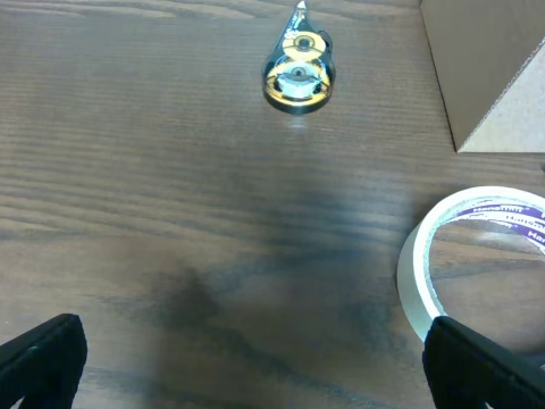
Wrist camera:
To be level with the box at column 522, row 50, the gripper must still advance 10 centimetres.
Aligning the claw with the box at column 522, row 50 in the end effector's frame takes 12 centimetres to the right and 6 centimetres up.
